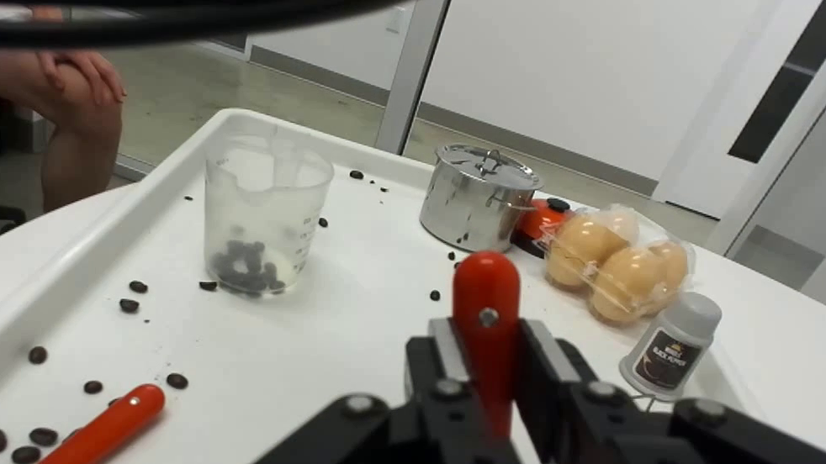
Input: What's the span of the grey-capped pepper shaker at (675,350) along its longest direction? In millimetres, please. Answer in JSON.
Output: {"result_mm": 77}
Input: Of the grey-capped pepper shaker at (675,350) and the spoon at (486,327), which one is farther from the camera? Answer in JSON.
Output: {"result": "grey-capped pepper shaker"}
Input: What distance is there between the spoon at (486,327) and the grey-capped pepper shaker at (675,350)? In millimetres, please. Answer in JSON.
Output: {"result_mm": 302}
